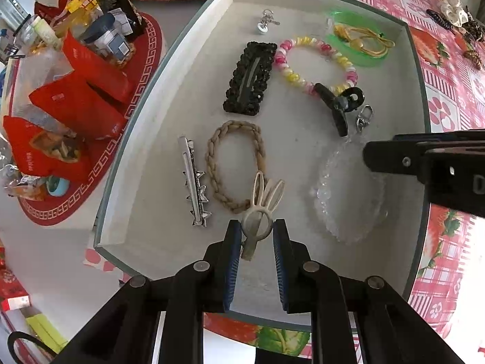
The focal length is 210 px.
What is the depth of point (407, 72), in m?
0.151
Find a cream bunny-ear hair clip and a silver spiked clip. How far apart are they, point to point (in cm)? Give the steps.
Cream bunny-ear hair clip: at (268, 191), depth ≈ 13.4 cm
Silver spiked clip: at (194, 181), depth ≈ 13.9 cm
Offset across the image ≈ 5.0 cm
Depth offset = 13.9 − 13.4 = 0.5 cm
Straight-line distance = √(offset across the image² + depth offset²) = √(5.0² + 0.5²) = 5.0 cm
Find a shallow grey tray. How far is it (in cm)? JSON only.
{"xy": [146, 129], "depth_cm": 13.9}
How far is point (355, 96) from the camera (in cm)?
14.4
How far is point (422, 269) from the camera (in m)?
0.129
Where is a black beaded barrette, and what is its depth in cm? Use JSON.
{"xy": [249, 78], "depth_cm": 15.1}
